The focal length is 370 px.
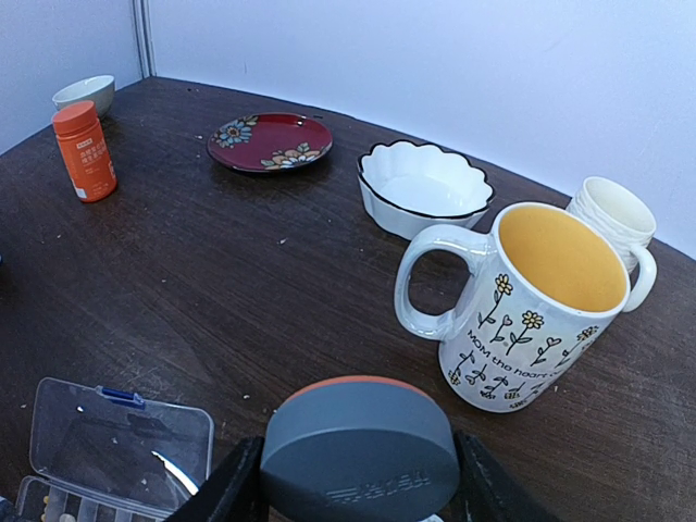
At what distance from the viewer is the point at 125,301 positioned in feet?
0.870

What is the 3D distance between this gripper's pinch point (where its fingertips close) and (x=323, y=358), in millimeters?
164

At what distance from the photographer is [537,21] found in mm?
365

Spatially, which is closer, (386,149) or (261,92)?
(386,149)

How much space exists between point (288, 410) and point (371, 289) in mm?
223

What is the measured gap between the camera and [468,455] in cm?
7.8

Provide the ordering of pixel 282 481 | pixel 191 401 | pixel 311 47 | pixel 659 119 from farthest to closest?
pixel 311 47, pixel 659 119, pixel 191 401, pixel 282 481

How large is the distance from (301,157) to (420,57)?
232mm

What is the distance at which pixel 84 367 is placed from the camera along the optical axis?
0.218 meters

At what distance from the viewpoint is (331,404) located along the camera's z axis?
3.02 inches

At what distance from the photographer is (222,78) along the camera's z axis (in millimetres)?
642

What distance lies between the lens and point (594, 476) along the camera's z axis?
19.3 centimetres

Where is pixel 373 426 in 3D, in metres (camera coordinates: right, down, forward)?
(0.004, 0.035, 0.071)

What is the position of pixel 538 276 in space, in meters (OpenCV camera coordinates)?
(0.124, 0.013, 0.226)

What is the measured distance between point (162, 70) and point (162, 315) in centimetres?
70.6

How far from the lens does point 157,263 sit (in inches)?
11.73

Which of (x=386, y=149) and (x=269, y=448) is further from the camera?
(x=386, y=149)

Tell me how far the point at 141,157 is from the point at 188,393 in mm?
348

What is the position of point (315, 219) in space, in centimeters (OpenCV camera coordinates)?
(-3.7, -3.8, 36.0)

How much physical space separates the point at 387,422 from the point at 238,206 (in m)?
0.331

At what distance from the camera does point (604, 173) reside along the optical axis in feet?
1.429

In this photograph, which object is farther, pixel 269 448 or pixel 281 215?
pixel 281 215

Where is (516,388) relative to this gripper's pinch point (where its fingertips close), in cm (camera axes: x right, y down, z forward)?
(9.6, 2.4, 10.6)

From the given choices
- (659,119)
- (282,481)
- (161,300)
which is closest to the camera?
(282,481)

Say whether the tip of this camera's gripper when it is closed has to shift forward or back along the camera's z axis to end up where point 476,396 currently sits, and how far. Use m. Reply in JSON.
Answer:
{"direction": "forward", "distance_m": 0.128}

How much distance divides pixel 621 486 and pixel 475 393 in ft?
0.487

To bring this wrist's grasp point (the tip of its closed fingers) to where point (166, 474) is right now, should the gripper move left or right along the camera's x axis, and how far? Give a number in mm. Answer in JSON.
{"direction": "left", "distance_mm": 115}
